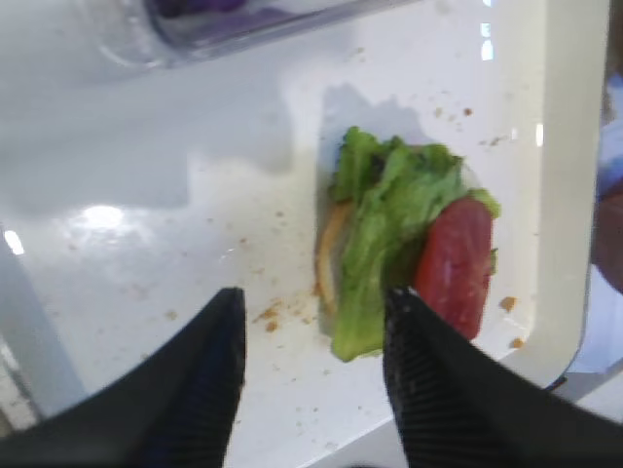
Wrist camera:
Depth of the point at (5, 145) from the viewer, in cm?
13.9 cm.
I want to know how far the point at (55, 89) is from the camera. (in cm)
13.9 cm.
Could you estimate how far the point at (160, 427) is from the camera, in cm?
6.1 cm.
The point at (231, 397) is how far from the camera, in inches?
4.0 in.
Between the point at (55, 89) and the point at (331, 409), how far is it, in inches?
7.3 in.
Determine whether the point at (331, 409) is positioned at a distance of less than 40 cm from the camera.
Yes.
